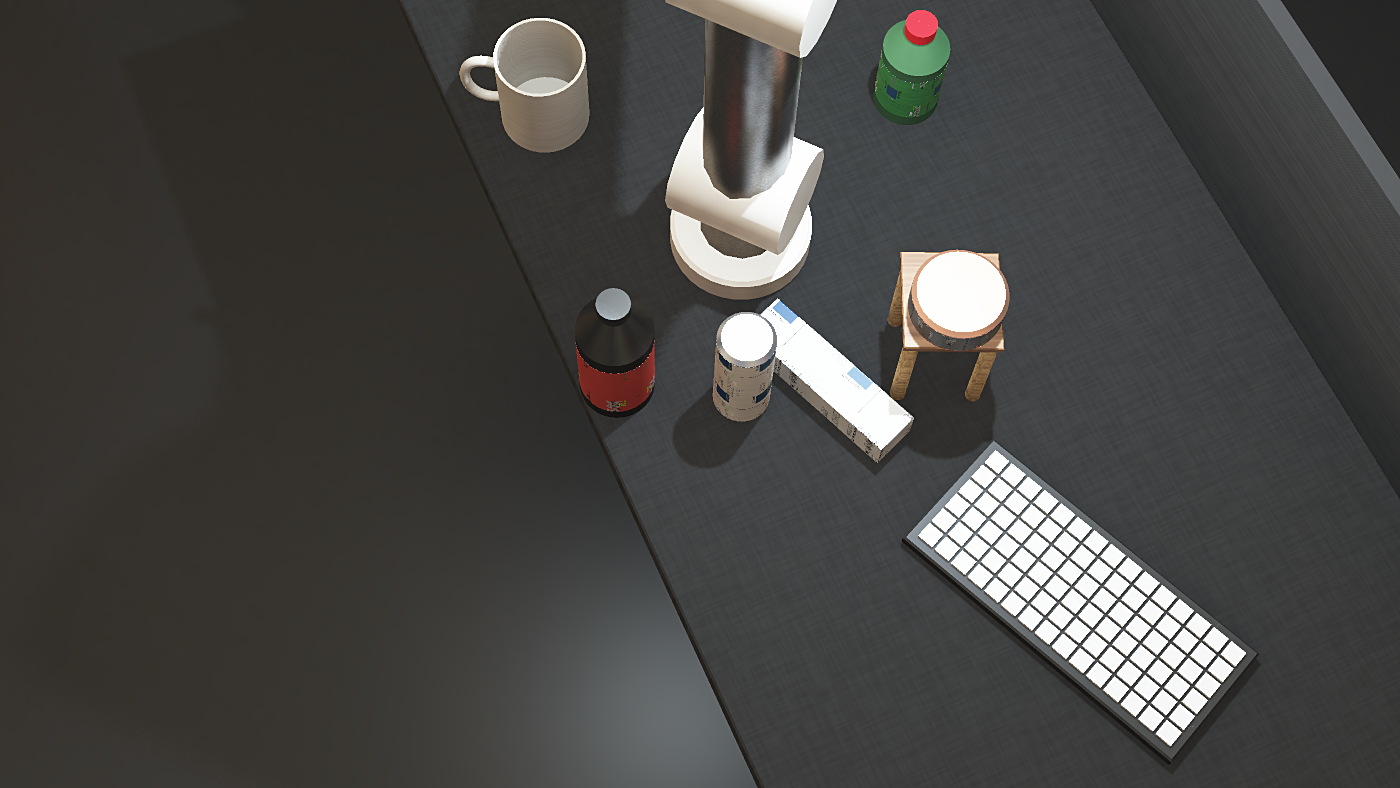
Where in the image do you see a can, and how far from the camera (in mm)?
(958, 300), 1650 mm

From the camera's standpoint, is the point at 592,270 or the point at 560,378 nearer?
the point at 592,270

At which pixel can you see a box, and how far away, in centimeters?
[835,385], 175.3 centimeters

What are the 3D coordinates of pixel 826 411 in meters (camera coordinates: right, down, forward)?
(0.117, 0.016, 1.765)

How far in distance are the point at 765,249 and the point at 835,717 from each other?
0.423 meters

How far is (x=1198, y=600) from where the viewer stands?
5.631 ft

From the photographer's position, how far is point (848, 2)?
1956 mm

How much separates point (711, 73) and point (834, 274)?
0.352m

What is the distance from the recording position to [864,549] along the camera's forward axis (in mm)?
1729

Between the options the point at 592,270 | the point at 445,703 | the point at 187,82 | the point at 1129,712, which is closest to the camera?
the point at 1129,712

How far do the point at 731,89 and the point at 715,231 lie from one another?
0.261m

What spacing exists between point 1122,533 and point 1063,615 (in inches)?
4.14

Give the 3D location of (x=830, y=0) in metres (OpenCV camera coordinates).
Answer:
(0.098, -0.297, 1.445)

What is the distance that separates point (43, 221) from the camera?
2.599m

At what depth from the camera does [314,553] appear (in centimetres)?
242.4

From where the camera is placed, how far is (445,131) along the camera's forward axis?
2.665 meters

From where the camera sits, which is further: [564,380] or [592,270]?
[564,380]

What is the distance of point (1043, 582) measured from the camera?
1702 mm

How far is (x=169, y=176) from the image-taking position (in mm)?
2629
